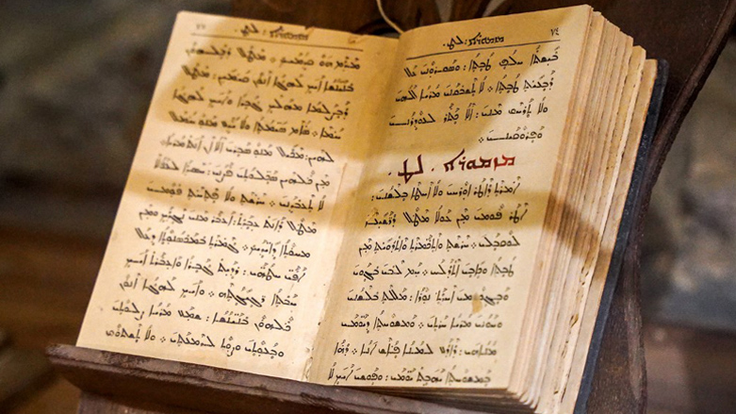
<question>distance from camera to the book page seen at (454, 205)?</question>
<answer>67.1 cm</answer>
